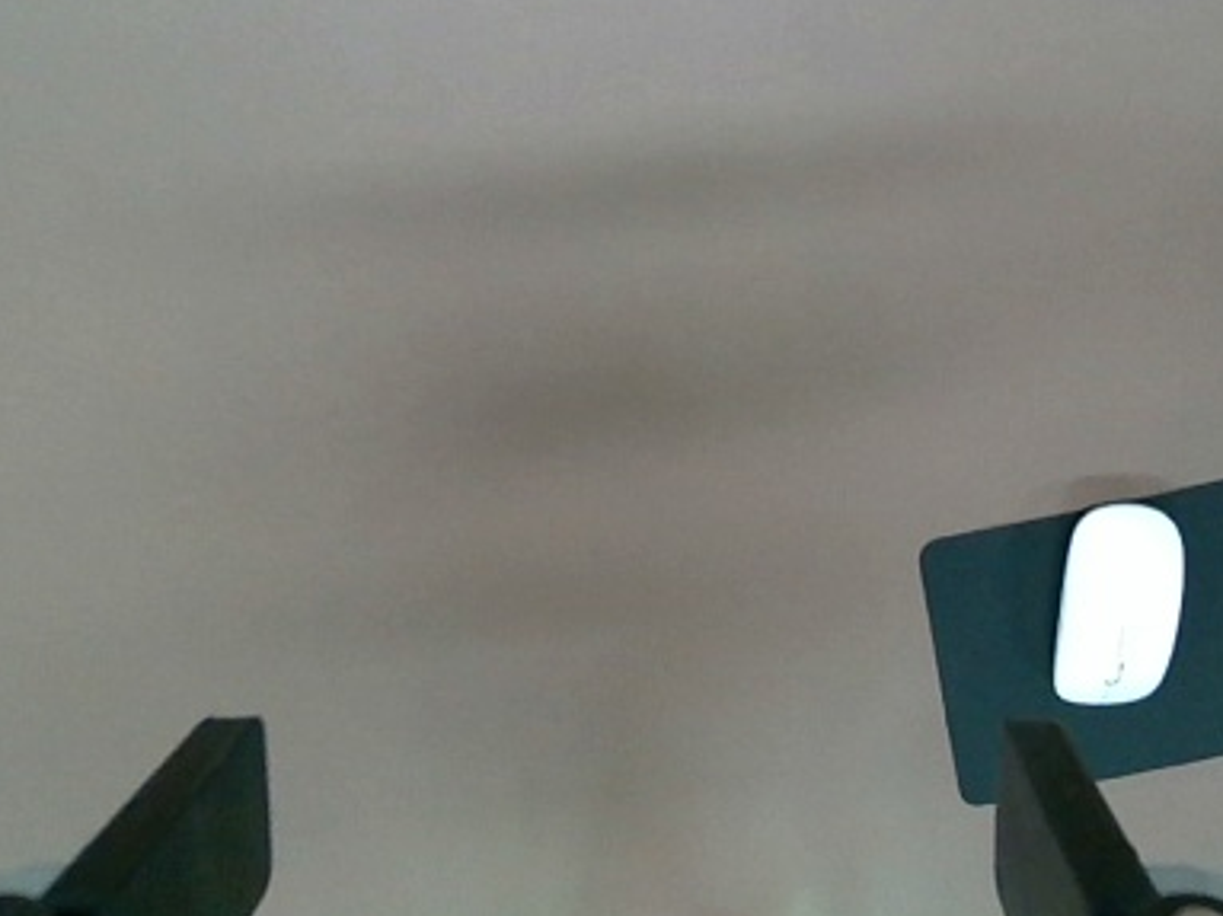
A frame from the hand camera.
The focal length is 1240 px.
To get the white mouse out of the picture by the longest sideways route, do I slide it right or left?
left
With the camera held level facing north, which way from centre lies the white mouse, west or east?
east
